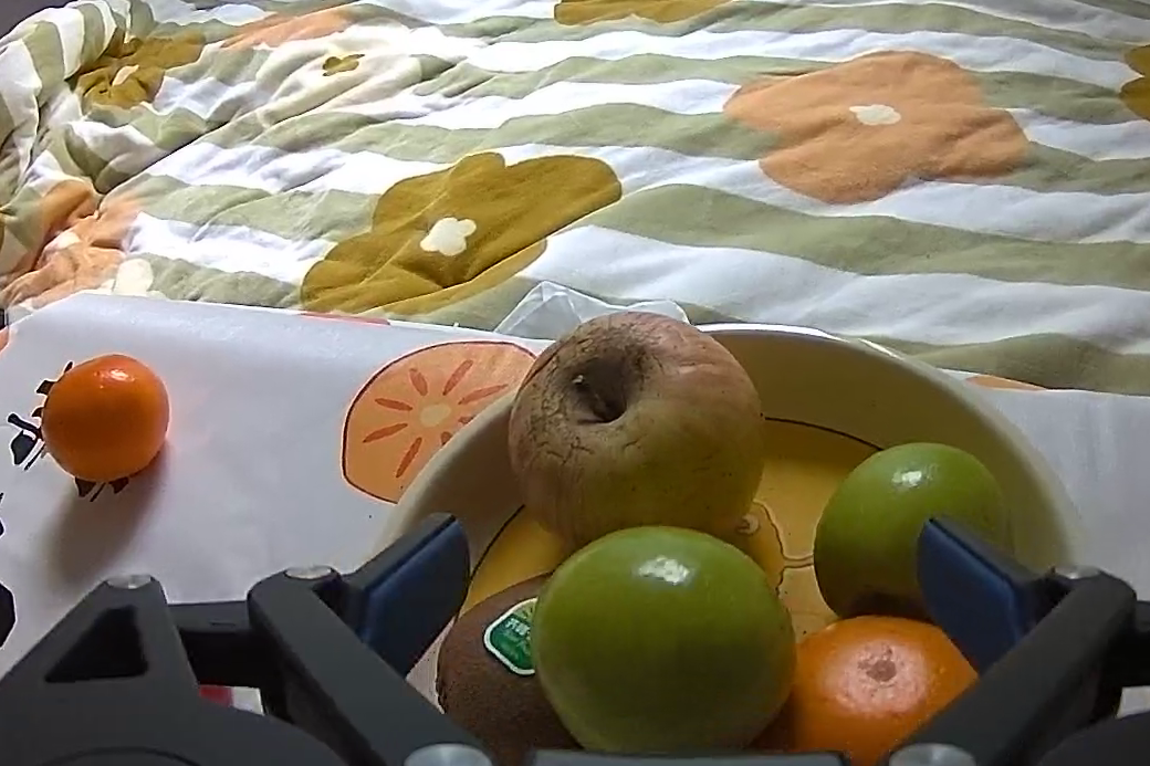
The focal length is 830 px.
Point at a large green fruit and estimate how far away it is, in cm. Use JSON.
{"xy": [661, 638], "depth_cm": 15.1}
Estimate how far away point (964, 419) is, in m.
0.24
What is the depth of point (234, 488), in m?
0.30
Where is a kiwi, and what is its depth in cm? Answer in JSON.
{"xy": [495, 703], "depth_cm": 18.4}
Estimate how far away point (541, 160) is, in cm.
78.0
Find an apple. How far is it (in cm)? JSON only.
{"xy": [636, 418], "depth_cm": 21.2}
